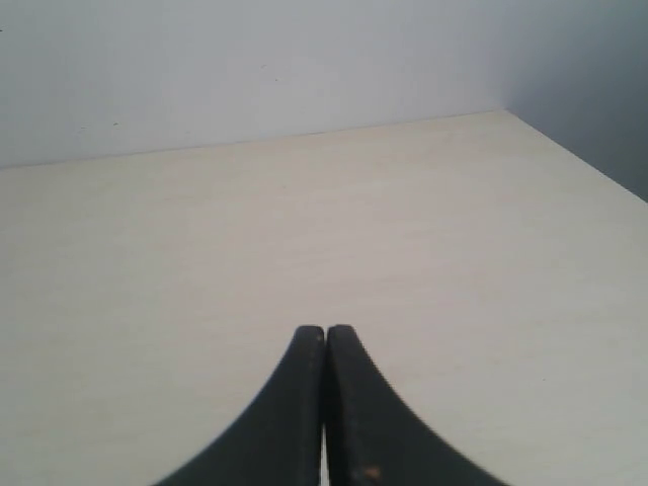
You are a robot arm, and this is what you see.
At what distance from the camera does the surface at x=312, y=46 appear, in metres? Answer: around 0.618 m
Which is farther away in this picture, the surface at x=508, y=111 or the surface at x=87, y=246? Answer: the surface at x=508, y=111
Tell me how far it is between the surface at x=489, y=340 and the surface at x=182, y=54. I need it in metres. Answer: around 0.467 m
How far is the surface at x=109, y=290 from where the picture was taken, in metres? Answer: around 0.423 m
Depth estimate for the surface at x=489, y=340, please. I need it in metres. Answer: around 0.360 m
